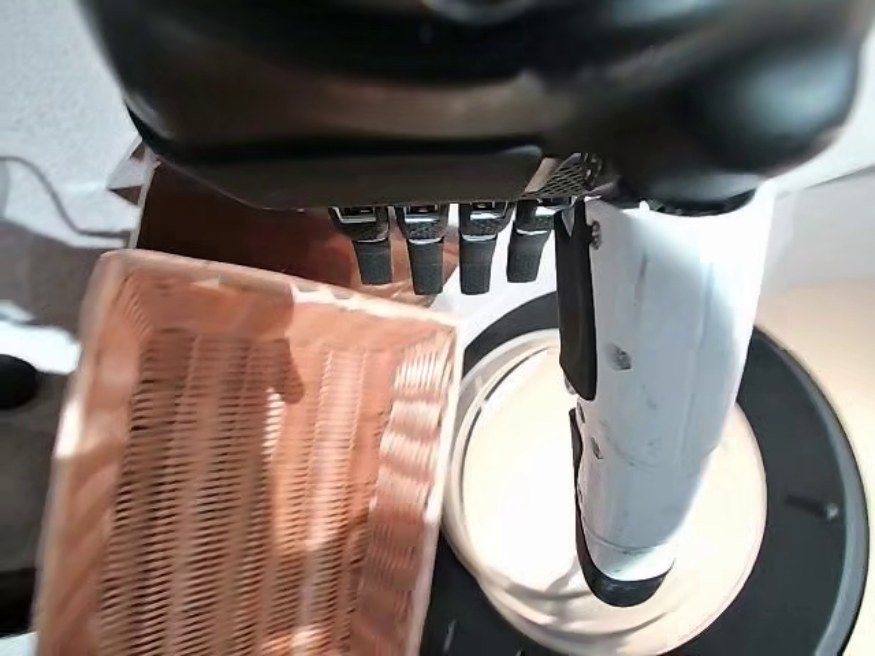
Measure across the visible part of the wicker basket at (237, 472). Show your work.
Actual size: about 22.4 cm
Edges: (57, 447), (441, 502)
Size in pixels = sqrt((441 - 57)^2 + (502 - 447)^2) = 388 px
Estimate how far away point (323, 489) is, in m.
0.32
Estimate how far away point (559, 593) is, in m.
0.32
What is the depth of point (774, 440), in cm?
28.0
